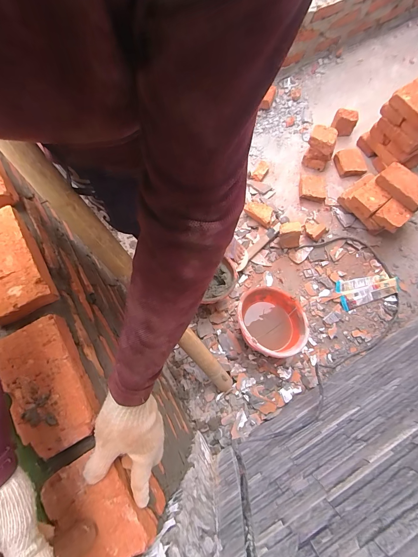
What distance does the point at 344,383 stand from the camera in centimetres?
88.6

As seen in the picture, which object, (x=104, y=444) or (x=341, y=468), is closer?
(x=104, y=444)

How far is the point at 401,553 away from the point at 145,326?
0.346 m

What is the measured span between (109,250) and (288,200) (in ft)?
3.131

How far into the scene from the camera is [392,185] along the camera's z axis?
1.087 m

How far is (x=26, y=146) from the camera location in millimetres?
466

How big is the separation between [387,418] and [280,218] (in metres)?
0.856

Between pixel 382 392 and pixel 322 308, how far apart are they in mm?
475

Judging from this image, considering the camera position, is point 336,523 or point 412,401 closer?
point 336,523

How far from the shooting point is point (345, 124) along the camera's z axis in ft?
4.615

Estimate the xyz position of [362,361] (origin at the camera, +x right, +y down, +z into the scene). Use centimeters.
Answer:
(52.8, 28.6, 95.7)

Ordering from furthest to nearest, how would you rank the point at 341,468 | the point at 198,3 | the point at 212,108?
the point at 341,468
the point at 212,108
the point at 198,3

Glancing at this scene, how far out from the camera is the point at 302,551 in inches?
13.90

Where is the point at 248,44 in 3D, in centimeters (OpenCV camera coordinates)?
(2.1, -12.5, 15.0)

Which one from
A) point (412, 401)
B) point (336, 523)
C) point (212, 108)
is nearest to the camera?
point (212, 108)

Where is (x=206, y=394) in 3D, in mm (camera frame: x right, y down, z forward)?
(-10, 419, 1007)

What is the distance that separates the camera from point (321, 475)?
48.0 cm

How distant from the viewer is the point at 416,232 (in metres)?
1.231

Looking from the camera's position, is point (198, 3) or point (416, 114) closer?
point (198, 3)

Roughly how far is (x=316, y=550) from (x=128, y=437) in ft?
0.879

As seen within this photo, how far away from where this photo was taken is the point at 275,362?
103.4 cm

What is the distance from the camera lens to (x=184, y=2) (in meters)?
0.132

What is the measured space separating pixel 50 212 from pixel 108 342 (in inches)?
15.18
